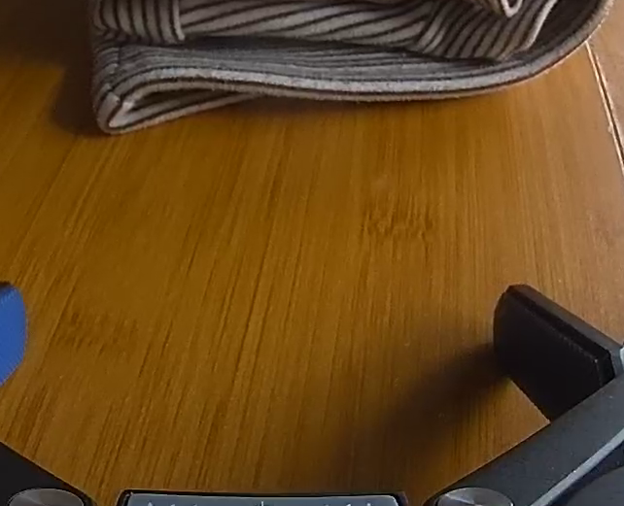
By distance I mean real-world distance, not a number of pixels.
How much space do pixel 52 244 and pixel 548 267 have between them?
0.124 metres

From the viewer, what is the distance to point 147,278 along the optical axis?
169mm

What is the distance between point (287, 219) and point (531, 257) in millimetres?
63

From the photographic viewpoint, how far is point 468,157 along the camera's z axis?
0.202 meters

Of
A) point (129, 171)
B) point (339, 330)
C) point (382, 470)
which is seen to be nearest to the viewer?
point (382, 470)

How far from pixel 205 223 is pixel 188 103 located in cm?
4.4

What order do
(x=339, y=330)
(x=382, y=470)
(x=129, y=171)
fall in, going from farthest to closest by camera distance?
(x=129, y=171), (x=339, y=330), (x=382, y=470)

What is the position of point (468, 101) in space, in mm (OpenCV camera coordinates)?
(49, -46, 219)

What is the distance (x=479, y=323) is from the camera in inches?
6.52

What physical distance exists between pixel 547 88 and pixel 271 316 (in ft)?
0.411

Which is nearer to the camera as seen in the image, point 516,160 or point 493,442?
point 493,442

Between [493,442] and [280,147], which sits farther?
[280,147]

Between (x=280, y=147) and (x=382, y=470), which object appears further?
(x=280, y=147)

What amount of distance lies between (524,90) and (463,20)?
33 millimetres

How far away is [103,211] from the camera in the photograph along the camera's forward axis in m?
0.182

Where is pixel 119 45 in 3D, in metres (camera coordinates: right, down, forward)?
(-0.058, -0.062, 0.208)

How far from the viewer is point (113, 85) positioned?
0.625 feet

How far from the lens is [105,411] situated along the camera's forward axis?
0.478 feet

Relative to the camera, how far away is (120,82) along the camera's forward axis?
0.190 metres

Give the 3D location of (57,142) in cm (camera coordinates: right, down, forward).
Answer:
(-7.3, -3.0, 19.8)

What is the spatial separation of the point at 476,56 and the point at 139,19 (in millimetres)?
102

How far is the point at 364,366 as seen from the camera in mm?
157

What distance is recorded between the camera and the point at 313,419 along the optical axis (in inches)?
5.83
